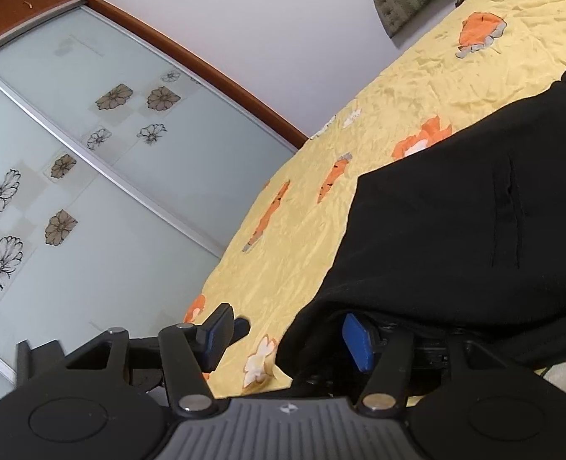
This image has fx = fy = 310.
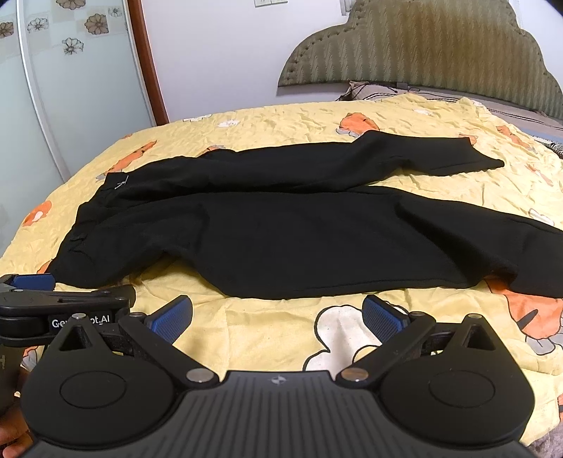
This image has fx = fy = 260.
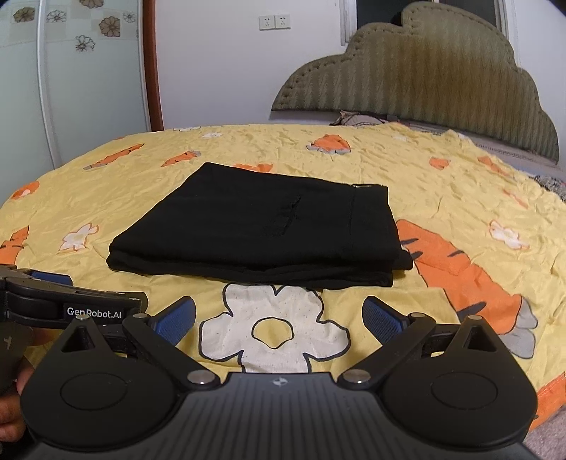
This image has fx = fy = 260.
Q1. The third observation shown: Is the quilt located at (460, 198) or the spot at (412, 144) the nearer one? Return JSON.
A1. {"estimate": "quilt located at (460, 198)"}

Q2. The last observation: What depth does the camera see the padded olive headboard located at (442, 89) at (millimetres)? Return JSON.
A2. {"estimate_mm": 1066}

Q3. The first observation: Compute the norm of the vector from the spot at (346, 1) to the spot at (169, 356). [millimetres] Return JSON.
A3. {"estimate_mm": 1382}

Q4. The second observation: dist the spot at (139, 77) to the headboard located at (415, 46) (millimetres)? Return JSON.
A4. {"estimate_mm": 1537}

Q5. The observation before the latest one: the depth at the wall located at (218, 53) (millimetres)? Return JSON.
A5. {"estimate_mm": 1153}

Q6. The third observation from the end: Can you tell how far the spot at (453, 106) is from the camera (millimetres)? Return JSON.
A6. {"estimate_mm": 315}

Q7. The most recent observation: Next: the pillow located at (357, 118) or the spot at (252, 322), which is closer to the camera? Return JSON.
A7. {"estimate": "spot at (252, 322)"}

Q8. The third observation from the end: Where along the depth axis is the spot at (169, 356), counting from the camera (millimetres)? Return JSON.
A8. {"estimate_mm": 76}

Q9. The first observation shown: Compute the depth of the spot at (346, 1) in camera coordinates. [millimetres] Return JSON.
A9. {"estimate_mm": 1014}

